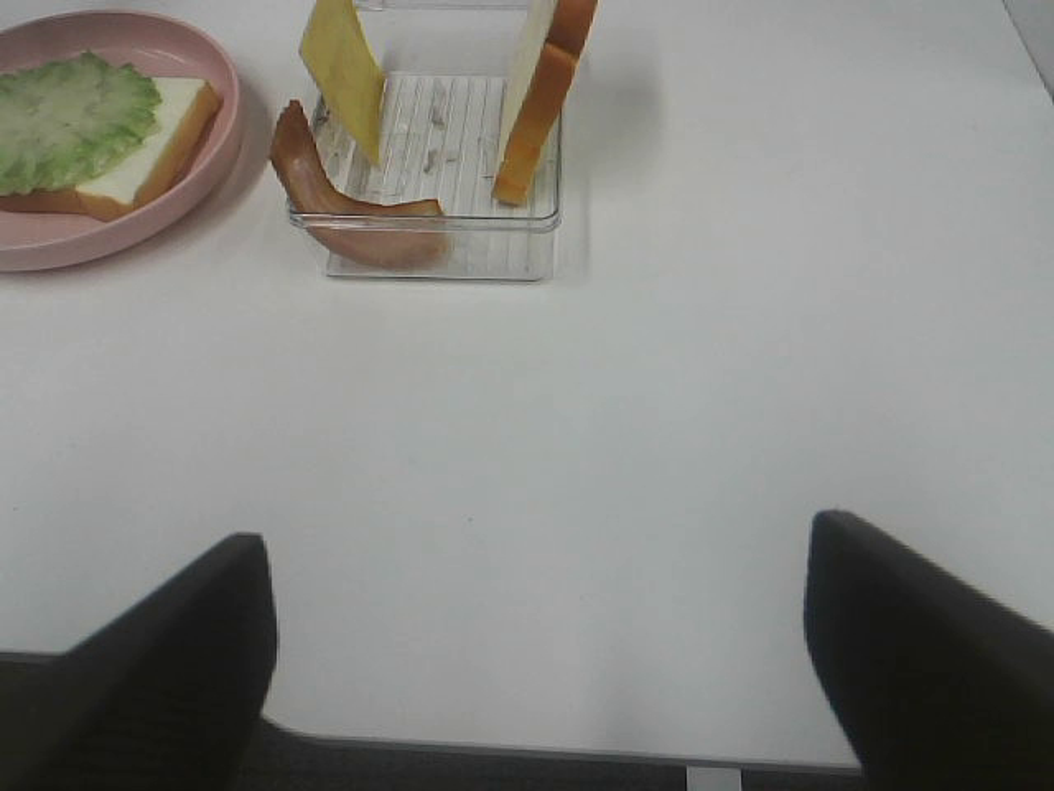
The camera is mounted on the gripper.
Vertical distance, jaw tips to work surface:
21.3 cm
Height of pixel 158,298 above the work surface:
0.0 cm
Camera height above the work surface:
32.9 cm
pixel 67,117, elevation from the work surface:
3.3 cm
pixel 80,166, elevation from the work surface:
3.1 cm
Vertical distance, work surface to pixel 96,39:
1.7 cm
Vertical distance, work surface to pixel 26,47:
1.9 cm
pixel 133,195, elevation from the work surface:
2.2 cm
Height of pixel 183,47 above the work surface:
2.0 cm
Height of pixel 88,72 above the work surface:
3.0 cm
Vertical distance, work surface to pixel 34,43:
2.0 cm
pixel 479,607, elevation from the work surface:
0.0 cm
